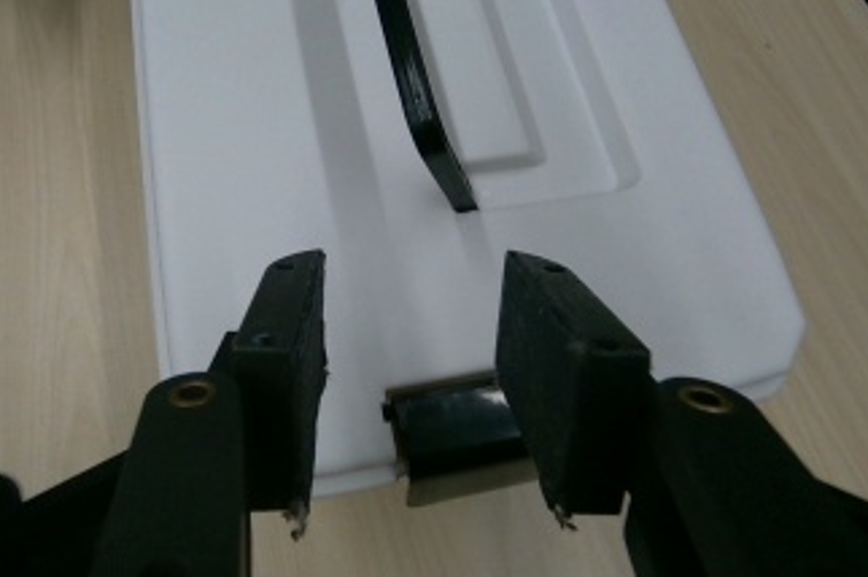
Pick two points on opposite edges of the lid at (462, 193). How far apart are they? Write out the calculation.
Physical span ≈ 17.3 cm
Edge pixels: (150, 219), (743, 170)
Span in pixels = √((743 - 150)² + (219 - 170)²) = 595 px
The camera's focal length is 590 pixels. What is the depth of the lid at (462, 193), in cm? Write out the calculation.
Depth = focal length × physical span / span in pixels = 590 × 17.3 / 595 = 17.2 cm
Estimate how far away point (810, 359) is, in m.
0.31
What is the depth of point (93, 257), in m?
0.31
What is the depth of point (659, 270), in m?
0.16
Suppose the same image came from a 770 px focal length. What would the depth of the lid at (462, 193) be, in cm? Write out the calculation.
Depth = focal length × physical span / span in pixels = 770 × 17.3 / 595 = 22.4 cm
